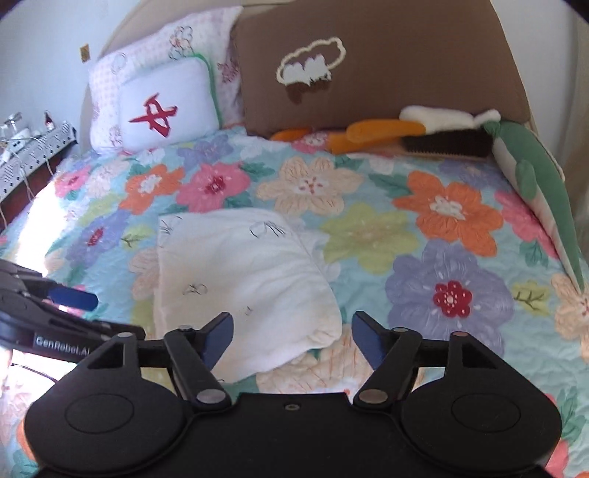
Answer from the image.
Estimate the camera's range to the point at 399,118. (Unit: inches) 18 in
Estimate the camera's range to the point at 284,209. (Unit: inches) 16 in
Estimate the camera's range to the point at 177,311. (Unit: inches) 9 in
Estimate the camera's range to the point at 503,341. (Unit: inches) 8 in
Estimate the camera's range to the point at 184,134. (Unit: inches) 24 in
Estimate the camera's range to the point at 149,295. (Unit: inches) 12 in
